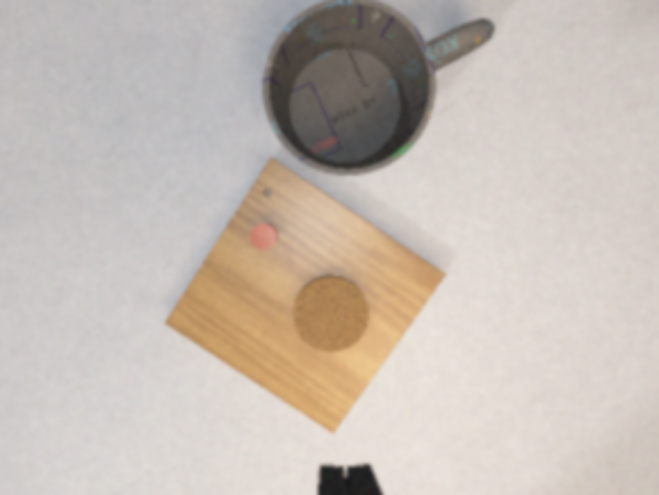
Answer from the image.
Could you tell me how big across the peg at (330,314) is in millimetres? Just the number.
41
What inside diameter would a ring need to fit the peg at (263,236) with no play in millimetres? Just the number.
14
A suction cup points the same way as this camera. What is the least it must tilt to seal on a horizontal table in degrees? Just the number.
5
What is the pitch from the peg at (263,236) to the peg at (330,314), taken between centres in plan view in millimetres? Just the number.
55
